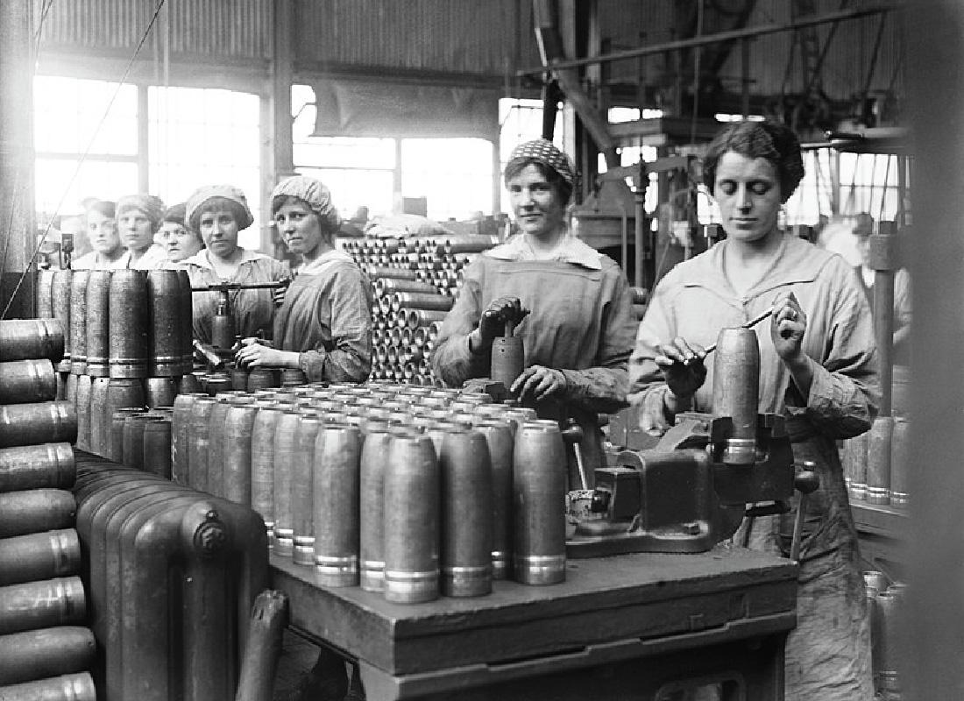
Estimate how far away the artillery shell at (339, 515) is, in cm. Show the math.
Edge pixels: (337, 423), (335, 586)
Physical size ≈ 29.2 cm
Size in pixels = √((337 - 335)² + (586 - 423)²) = 163 px
Focal length ≈ 1190 px
Distance from the camera = focal length · physical size / size in pixels = 1190 · 29.2 / 163 = 213.2 cm
